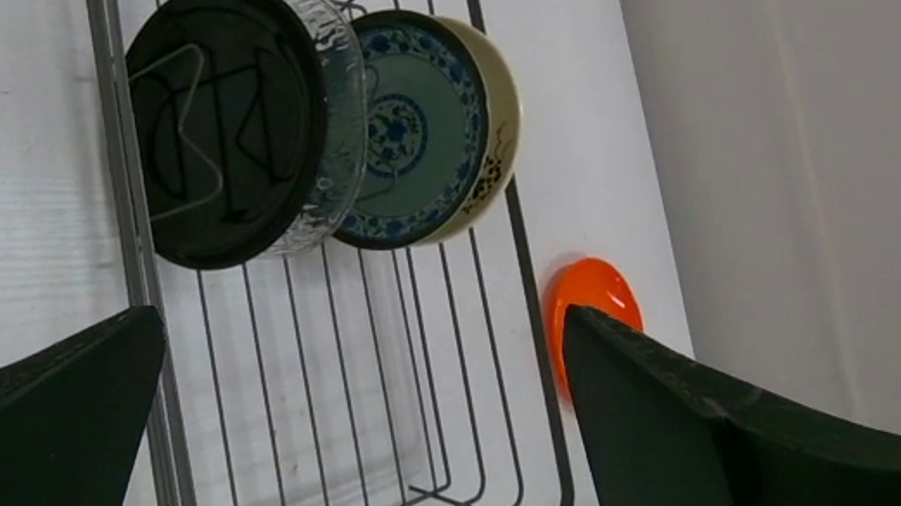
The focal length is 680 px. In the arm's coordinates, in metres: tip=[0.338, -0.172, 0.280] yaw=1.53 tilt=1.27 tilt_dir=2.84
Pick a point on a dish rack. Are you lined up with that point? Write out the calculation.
Dish rack: at (357, 448)
Going straight down, the gripper lands at: (49, 391)
Error right in the picture ≈ 0.202 m
Error up in the picture ≈ -0.030 m
Picture right, in the arm's axes = (cos(yaw), sin(yaw)) = (cos(1.53), sin(1.53)) = (0.041, 0.999)
Picture up, in the arm's axes = (-sin(yaw), cos(yaw)) = (-0.999, 0.041)
Move = error right · picture right + error up · picture up = 0.202 · (0.041, 0.999) + (-0.030) · (-0.999, 0.041) = (0.038, 0.201) m
New position = tip + move = (0.338, -0.172) + (0.038, 0.201) = (0.376, 0.029) m
Distance to move = √(0.038² + 0.201²) = 0.205 m
Lined up (within 0.02 m)? 0.205 ≥ 0.02, so no
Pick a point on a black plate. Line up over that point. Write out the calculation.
Black plate: at (230, 166)
Going straight down, the gripper lands at: (49, 391)
Error right in the picture ≈ 0.052 m
Error up in the picture ≈ 0.109 m
Picture right, in the arm's axes = (cos(yaw), sin(yaw)) = (cos(1.53), sin(1.53)) = (0.041, 0.999)
Picture up, in the arm's axes = (-sin(yaw), cos(yaw)) = (-0.999, 0.041)
Move = error right · picture right + error up · picture up = 0.052 · (0.041, 0.999) + 0.109 · (-0.999, 0.041) = (-0.107, 0.056) m
New position = tip + move = (0.338, -0.172) + (-0.107, 0.056) = (0.231, -0.116) m
Distance to move = √((-0.107)² + 0.056²) = 0.121 m
Already lined up (within 0.02 m)? 0.121 ≥ 0.02, so no
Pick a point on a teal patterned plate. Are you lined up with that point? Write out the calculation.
Teal patterned plate: at (426, 94)
Going straight down, the gripper lands at: (49, 391)
Error right in the picture ≈ 0.172 m
Error up in the picture ≈ 0.183 m
Picture right, in the arm's axes = (cos(yaw), sin(yaw)) = (cos(1.53), sin(1.53)) = (0.041, 0.999)
Picture up, in the arm's axes = (-sin(yaw), cos(yaw)) = (-0.999, 0.041)
Move = error right · picture right + error up · picture up = 0.172 · (0.041, 0.999) + 0.183 · (-0.999, 0.041) = (-0.176, 0.179) m
New position = tip + move = (0.338, -0.172) + (-0.176, 0.179) = (0.162, 0.007) m
Distance to move = √((-0.176)² + 0.179²) = 0.251 m
Lined up (within 0.02 m)? 0.251 ≥ 0.02, so no
